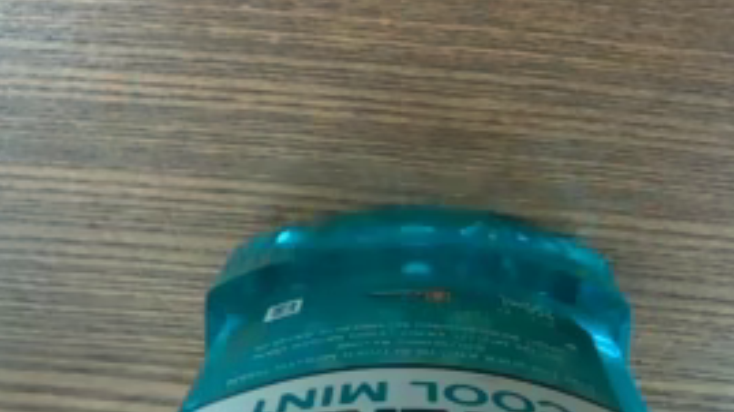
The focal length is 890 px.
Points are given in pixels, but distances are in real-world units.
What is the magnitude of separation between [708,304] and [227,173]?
104 mm

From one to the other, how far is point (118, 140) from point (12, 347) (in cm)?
5.5

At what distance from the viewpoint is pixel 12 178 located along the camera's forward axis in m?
0.187

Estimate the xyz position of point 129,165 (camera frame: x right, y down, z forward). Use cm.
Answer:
(-4.8, -0.8, 18.5)

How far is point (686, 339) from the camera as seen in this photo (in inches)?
7.36

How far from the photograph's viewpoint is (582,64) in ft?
0.568

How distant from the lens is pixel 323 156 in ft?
0.594

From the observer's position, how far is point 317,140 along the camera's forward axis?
180 mm

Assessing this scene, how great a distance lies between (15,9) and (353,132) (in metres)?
0.069

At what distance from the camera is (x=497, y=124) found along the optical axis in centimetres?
17.7

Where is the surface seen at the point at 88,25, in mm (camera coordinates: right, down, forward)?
(-54, -34, 178)

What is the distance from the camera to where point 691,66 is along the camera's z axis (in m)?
0.172

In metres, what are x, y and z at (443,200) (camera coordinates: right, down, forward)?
(0.016, -0.001, 0.182)

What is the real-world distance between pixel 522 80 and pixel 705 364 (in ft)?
0.244

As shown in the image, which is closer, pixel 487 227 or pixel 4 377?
pixel 487 227

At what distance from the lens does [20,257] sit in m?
0.192

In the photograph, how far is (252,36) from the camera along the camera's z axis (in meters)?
0.176

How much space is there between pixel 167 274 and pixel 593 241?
9.0 centimetres

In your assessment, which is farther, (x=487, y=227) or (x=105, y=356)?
(x=105, y=356)

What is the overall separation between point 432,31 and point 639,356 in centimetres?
8.2
